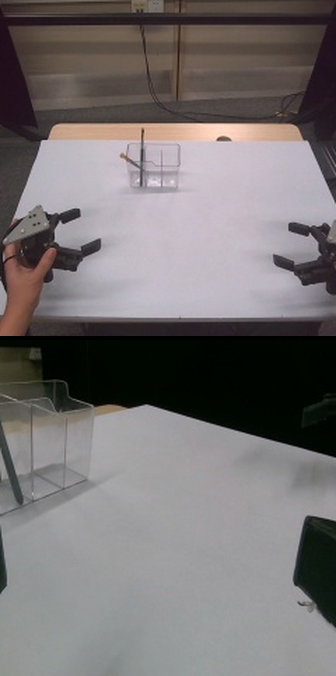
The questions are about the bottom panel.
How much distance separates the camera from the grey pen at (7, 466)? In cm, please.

23.9 centimeters.

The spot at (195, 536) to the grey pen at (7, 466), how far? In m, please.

0.181 meters.

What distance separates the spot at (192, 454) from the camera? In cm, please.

48.8 centimeters.

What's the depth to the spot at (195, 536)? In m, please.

0.297 meters.

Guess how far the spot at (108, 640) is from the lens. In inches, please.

7.1 inches.

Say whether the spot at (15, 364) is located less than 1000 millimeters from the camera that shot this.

No.

